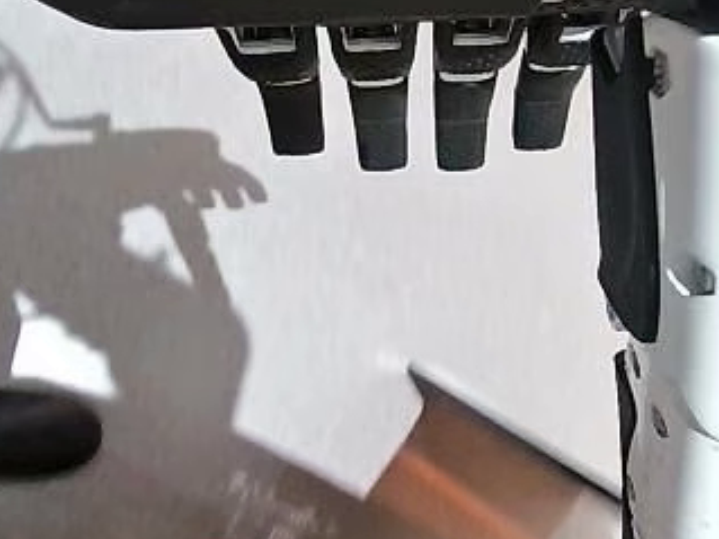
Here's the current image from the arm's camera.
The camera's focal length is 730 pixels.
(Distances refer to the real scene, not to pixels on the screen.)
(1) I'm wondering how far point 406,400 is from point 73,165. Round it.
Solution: 36 cm.
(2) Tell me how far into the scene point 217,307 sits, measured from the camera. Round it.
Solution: 65 cm.
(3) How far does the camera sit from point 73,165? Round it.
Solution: 61 cm.
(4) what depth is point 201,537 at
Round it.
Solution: 64 cm.
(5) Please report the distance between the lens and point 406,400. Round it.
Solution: 72 cm.
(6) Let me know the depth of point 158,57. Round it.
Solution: 64 cm.
